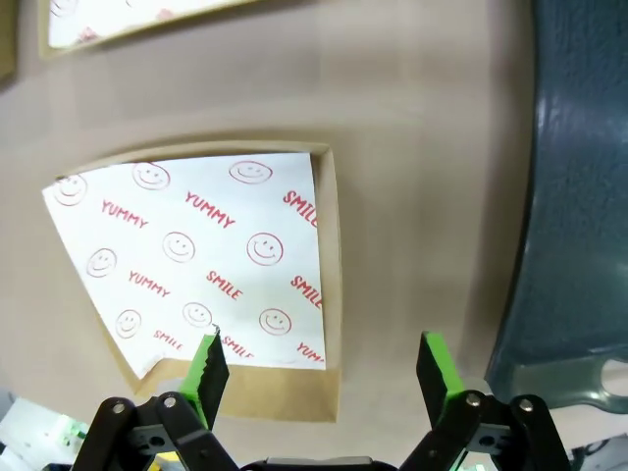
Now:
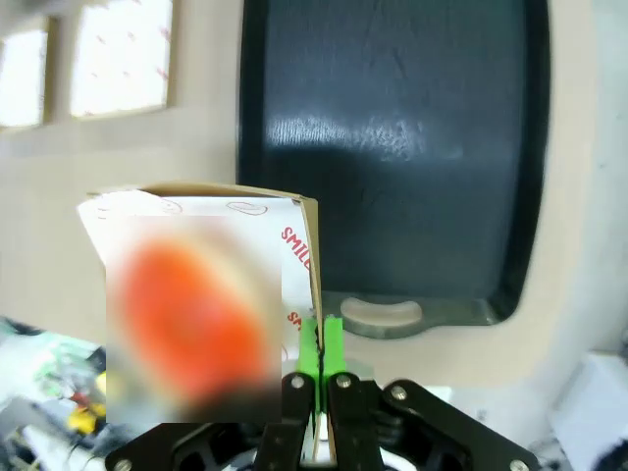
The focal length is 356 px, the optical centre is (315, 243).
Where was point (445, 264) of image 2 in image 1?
out of view
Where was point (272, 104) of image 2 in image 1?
[559, 24]
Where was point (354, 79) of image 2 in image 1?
out of view
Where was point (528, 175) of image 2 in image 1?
out of view
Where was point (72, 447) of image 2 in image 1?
out of view
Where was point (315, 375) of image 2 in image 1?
on the gripper
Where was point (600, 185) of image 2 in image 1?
out of view
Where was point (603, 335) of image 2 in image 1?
out of view
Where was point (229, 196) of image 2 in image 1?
moved
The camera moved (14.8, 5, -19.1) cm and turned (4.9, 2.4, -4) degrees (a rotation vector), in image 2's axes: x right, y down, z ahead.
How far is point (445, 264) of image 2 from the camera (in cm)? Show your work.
In image 1: out of view, so can't triangulate
Depth ~ 34.5 cm
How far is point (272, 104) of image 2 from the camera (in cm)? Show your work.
In image 1: (559, 24)
Lens distortion: too large to triangulate
Depth ~ 31.0 cm
